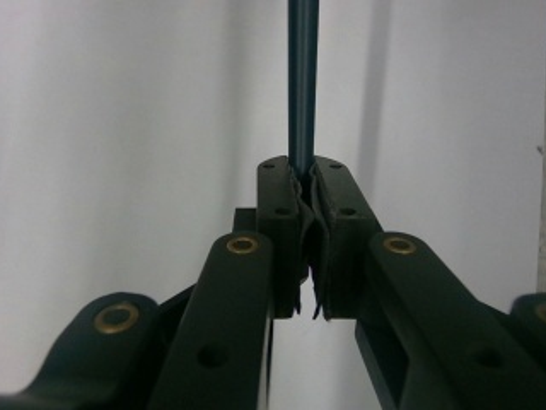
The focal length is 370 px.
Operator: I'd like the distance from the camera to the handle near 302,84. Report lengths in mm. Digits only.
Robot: 92
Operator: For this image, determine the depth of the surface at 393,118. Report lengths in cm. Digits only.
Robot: 16.3
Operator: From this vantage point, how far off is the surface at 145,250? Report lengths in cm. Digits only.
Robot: 15.4
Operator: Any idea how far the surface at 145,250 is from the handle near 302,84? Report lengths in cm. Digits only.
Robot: 10.0
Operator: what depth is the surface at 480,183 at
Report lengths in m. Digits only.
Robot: 0.158
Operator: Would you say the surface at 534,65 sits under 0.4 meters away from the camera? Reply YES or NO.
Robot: YES
